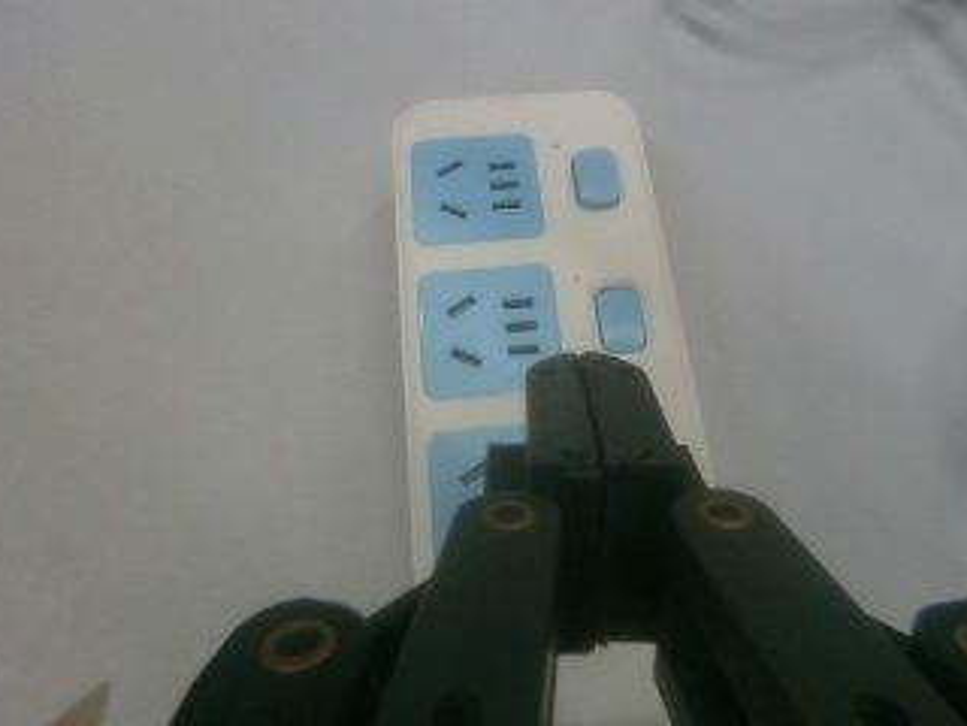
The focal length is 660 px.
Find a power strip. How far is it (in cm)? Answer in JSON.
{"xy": [533, 264], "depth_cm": 17.1}
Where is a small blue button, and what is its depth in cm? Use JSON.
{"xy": [596, 173], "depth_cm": 18.1}
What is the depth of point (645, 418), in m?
0.09
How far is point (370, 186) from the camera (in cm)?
21.3
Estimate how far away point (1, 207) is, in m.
0.20
